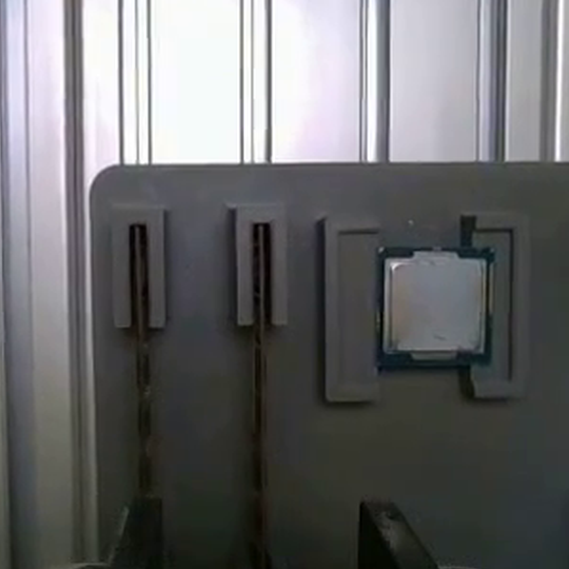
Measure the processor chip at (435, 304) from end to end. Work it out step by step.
Real size ≈ 3.6 cm
Opposite edges: (435, 250), (435, 366)
Size in the image = 366 - 250 = 116 px
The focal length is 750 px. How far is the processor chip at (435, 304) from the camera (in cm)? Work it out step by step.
Distance = focal length * real size / size in the image = 750 * 3.6 / 116 = 23.3 cm
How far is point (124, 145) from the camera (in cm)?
24.4
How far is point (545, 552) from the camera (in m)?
0.25
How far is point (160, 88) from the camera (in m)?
0.24
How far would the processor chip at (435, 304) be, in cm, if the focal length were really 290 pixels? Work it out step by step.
Distance = focal length * real size / size in the image = 290 * 3.6 / 116 = 9.0 cm
